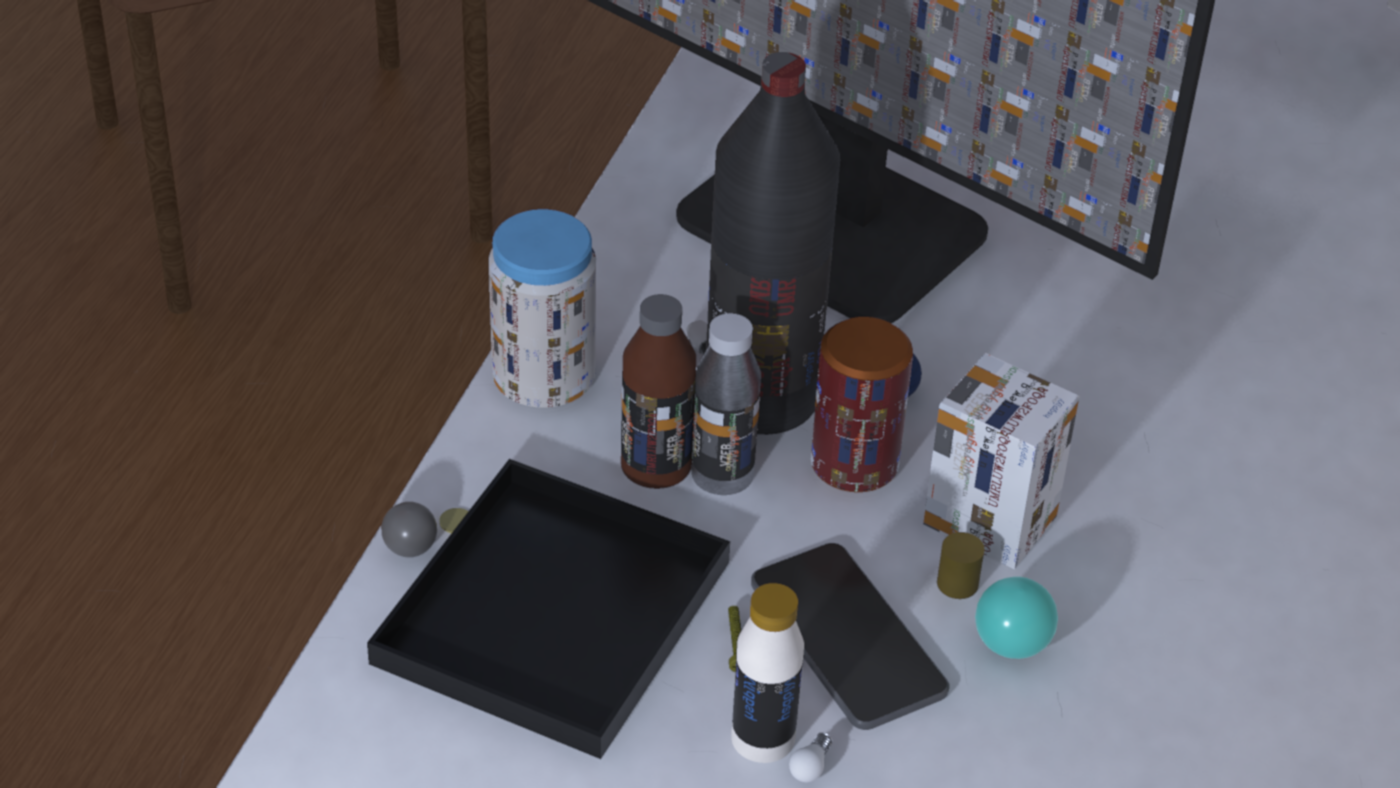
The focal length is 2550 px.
I'd like to know the distance between the ball at (1016, 617) and the jar at (543, 308). I need it in m. A rough figure will do. Number only. -> 0.4
I'd like to know the distance between the surface at (661, 733) and the can at (861, 404). I need it in m. A rough figure will do. Number only. -> 0.3
I'd like to know the distance between the surface at (865, 465) and the surface at (955, 82). I need it in m. A rough figure will do. Number only. -> 0.3
I'd like to know the distance between the phone at (855, 638) and the surface at (1288, 591). I need it in m. A rough figure will do. Number only. -> 0.3
I'd like to know the distance between the surface at (562, 727) and the surface at (1373, 542). I need it in m. A rough figure will do. Number only. -> 0.6
What's the depth to the ball at (1016, 617)? I need it in m. A rough figure will do. Number only. -> 1.7
i need the depth for the can at (861, 404)
I need it in m. A rough figure will do. Number only. -> 1.8
the surface at (661, 733) further than 2 m from cam
Answer yes or no. -> No
